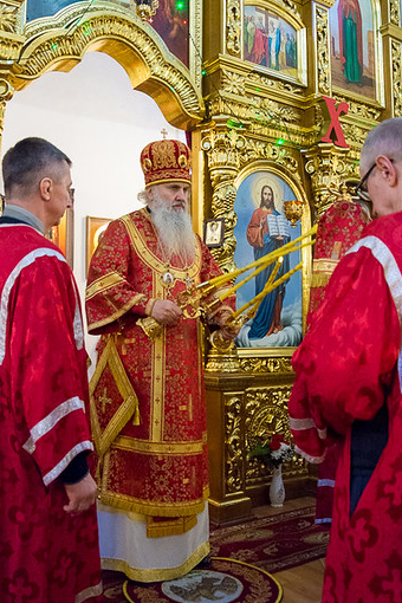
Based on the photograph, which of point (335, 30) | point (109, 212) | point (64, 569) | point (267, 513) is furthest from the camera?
point (109, 212)

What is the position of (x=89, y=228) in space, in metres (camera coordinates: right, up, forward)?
(-1.33, 0.87, 6.89)

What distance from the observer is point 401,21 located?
6.30m

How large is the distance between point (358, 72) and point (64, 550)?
216 inches

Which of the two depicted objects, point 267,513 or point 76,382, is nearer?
point 76,382

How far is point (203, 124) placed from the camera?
189 inches

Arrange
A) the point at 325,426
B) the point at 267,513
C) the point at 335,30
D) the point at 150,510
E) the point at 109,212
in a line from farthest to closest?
1. the point at 109,212
2. the point at 335,30
3. the point at 267,513
4. the point at 150,510
5. the point at 325,426

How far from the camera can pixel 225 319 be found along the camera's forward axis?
3517 mm

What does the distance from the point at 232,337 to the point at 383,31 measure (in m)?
4.32

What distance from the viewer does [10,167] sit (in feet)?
6.63

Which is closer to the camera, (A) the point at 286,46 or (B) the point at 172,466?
(B) the point at 172,466

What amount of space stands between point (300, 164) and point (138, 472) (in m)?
3.32

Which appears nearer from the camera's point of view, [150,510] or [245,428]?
[150,510]

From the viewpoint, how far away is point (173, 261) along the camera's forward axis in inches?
139

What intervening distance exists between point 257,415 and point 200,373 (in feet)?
5.15

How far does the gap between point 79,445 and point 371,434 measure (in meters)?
0.88

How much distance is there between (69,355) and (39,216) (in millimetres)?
531

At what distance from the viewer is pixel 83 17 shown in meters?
4.00

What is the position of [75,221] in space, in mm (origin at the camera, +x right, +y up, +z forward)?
(-1487, 943, 6834)

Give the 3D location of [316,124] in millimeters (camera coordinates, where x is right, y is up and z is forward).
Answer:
(1048, 1608, 5284)

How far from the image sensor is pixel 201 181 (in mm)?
4794

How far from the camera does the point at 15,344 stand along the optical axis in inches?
72.0

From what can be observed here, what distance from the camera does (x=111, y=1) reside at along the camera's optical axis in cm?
422
